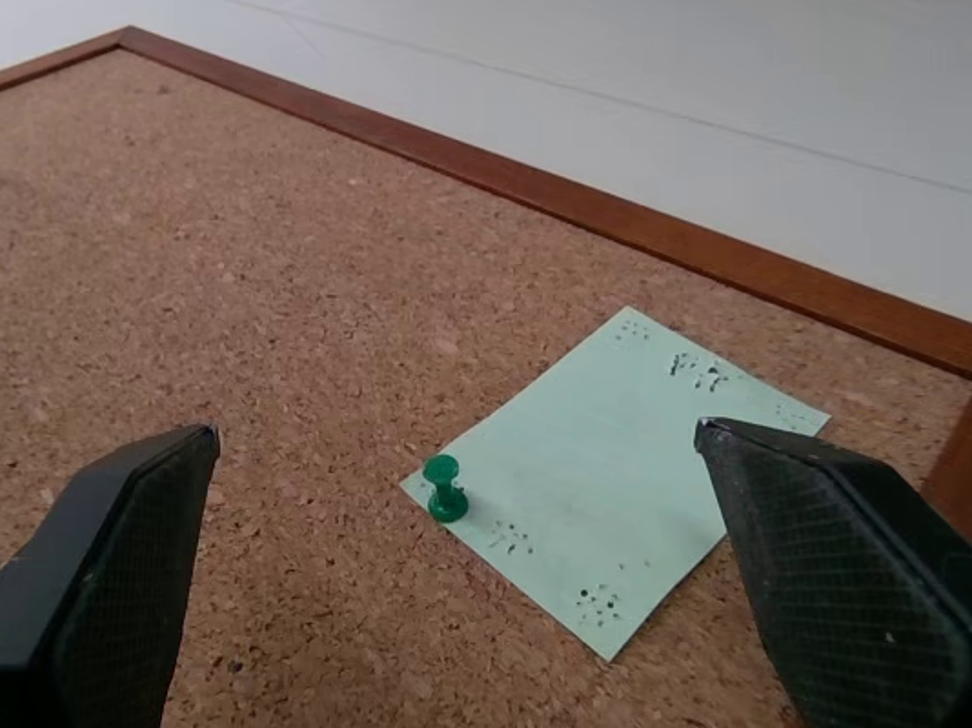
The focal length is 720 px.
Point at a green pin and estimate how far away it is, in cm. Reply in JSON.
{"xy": [446, 503], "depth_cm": 13.5}
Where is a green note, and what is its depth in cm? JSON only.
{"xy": [592, 512], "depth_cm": 13.3}
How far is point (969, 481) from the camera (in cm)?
13.1
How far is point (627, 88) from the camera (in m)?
0.267
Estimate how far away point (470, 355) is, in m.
0.167
